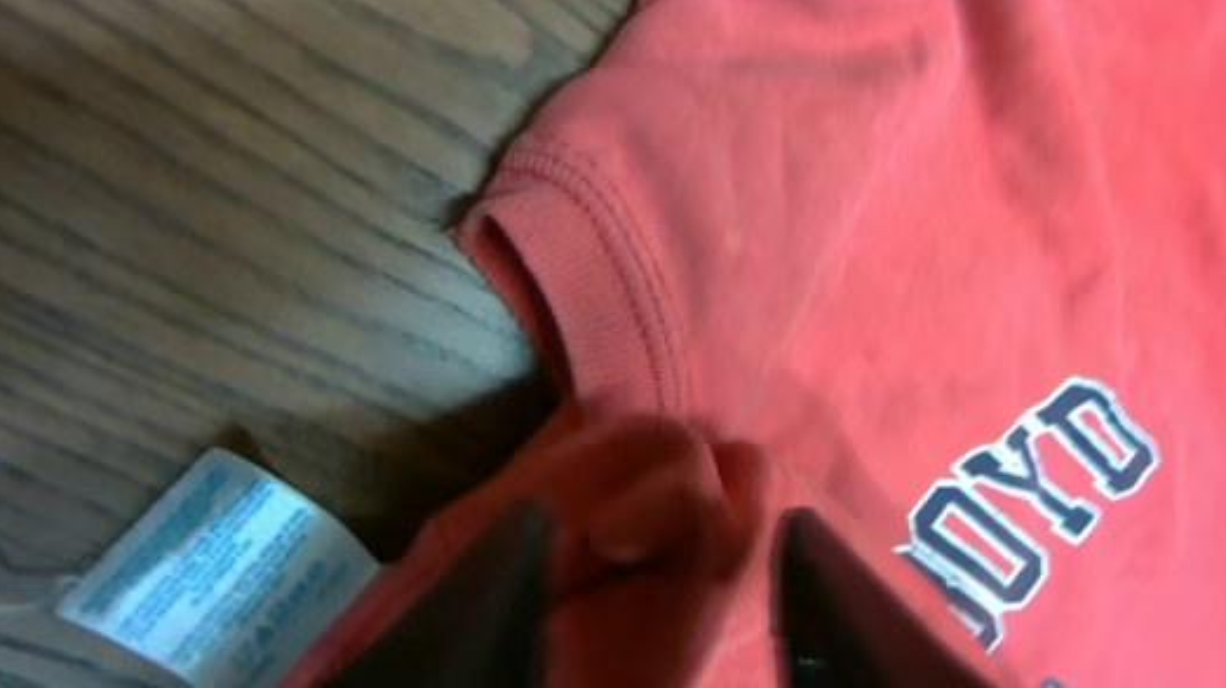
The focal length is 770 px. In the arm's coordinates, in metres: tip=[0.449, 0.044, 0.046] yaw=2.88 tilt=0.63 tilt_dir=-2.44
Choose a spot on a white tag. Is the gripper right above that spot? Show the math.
White tag: at (228, 578)
Spot straight below the gripper: (581, 479)
Error right in the picture ≈ -0.054 m
Error up in the picture ≈ -0.016 m
Picture right, in the arm's axes = (cos(yaw), sin(yaw)) = (cos(2.88), sin(2.88)) = (-0.966, 0.259)
Picture up, in the arm's axes = (-sin(yaw), cos(yaw)) = (-0.259, -0.966)
Move = error right * picture right + error up * picture up = -0.054 * (-0.966, 0.259) + (-0.016) * (-0.259, -0.966) = (0.056, 0.001) m
Target = tip + move = (0.449, 0.044) + (0.056, 0.001) = (0.505, 0.045) m
Length of the move = sqrt(0.056^2 + 0.001^2) = 0.056 m
Lined up (within 0.02 m)? 0.056 >= 0.02, so no
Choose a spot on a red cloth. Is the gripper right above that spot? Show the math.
Red cloth: at (950, 217)
Spot straight below the gripper: (581, 479)
Error right in the picture ≈ 0.097 m
Error up in the picture ≈ 0.051 m
Picture right, in the arm's axes = (cos(yaw), sin(yaw)) = (cos(2.88), sin(2.88)) = (-0.966, 0.259)
Picture up, in the arm's axes = (-sin(yaw), cos(yaw)) = (-0.259, -0.966)
Move = error right * picture right + error up * picture up = 0.097 * (-0.966, 0.259) + 0.051 * (-0.259, -0.966) = (-0.107, -0.024) m
Target = tip + move = (0.449, 0.044) + (-0.107, -0.024) = (0.342, 0.020) m
Length of the move = sqrt((-0.107)^2 + (-0.024)^2) = 0.110 m
Lined up (within 0.02 m)? 0.110 >= 0.02, so no
